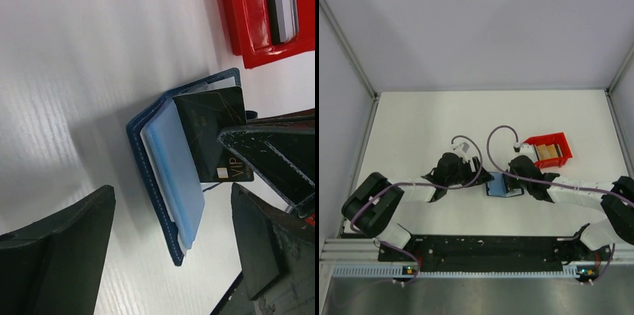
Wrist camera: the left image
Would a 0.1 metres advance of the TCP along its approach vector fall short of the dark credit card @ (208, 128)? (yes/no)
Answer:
No.
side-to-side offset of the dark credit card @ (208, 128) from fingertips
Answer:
Taken left-right from the claw, the dark credit card @ (208, 128) is located 0.029 metres right.
